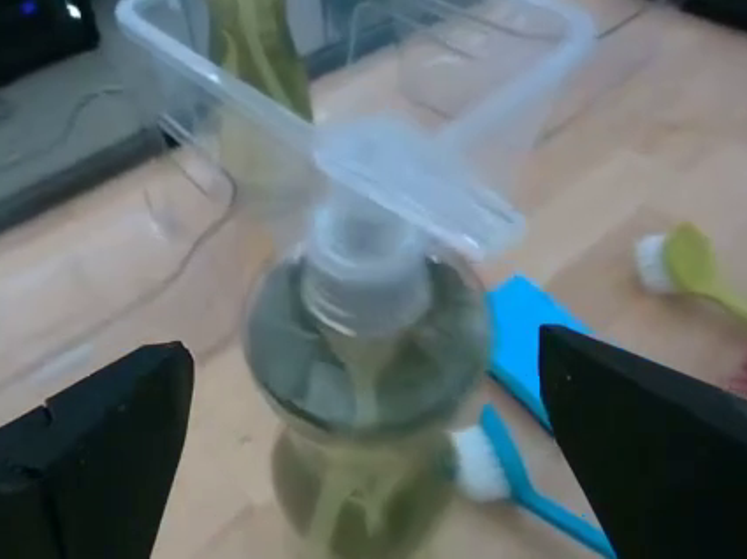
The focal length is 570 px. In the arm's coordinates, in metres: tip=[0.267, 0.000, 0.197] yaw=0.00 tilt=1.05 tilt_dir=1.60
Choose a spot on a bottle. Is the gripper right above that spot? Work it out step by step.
Bottle: pixel (368, 338)
Going straight down, the gripper lands at: (355, 412)
Offset right in the picture ≈ 0.004 m
Offset up in the picture ≈ 0.013 m
Picture right, in the arm's axes = (cos(yaw), sin(yaw)) = (cos(0.00), sin(0.00)) = (1.000, 0.000)
Picture up, in the arm's axes = (-sin(yaw), cos(yaw)) = (0.000, 1.000)
Move = offset right × picture right + offset up × picture up = 0.004 × (1.000, 0.000) + 0.013 × (0.000, 1.000) = (0.004, 0.013) m
Goal = tip + move = (0.267, 0.000) + (0.004, 0.013) = (0.271, 0.013) m
Length of the move = √(0.004² + 0.013²) = 0.014 m
Lined up (within 0.02 m)? 0.014 < 0.02, so yes
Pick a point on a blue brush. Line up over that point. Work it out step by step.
Blue brush: pixel (494, 479)
Going straight down, the gripper lands at: (355, 412)
Offset right in the picture ≈ 0.072 m
Offset up in the picture ≈ 0.037 m (measured parallel to the ground, though from here the point appears below the landing spot)
Picture right, in the arm's axes = (cos(yaw), sin(yaw)) = (cos(0.00), sin(0.00)) = (1.000, 0.000)
Picture up, in the arm's axes = (-sin(yaw), cos(yaw)) = (0.000, 1.000)
Move = offset right × picture right + offset up × picture up = 0.072 × (1.000, 0.000) + 0.037 × (0.000, 1.000) = (0.072, 0.037) m
Goal = tip + move = (0.267, 0.000) + (0.072, 0.037) = (0.339, 0.037) m
Length of the move = √(0.072² + 0.037²) = 0.081 m
Lined up before the move (within 0.02 m)? 0.081 ≥ 0.02, so no
